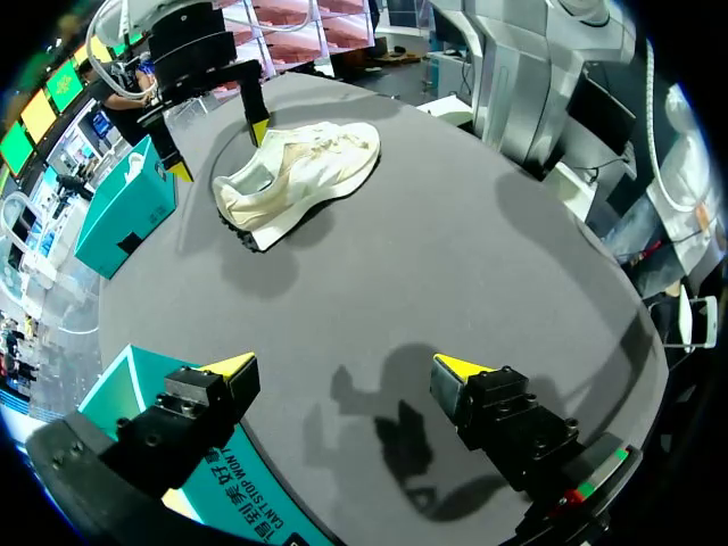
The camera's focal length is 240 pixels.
**does the camera sit more than 650 millimeters from the shoe near (308, 175)
True or false?**
false

**Looking at this photo, what's the depth of pixel (309, 295) in millimetres? Just the number.**
298

**how far away is pixel (454, 190) from the camera in this shot
Give it in millimetres. Just the number.**
341

**How far into the scene is pixel (319, 466), counting from the camera in millimetres? Just the number.**
201

**Verify: pixel (336, 311) has smaller depth from the camera than pixel (391, 82). True or false?**
true

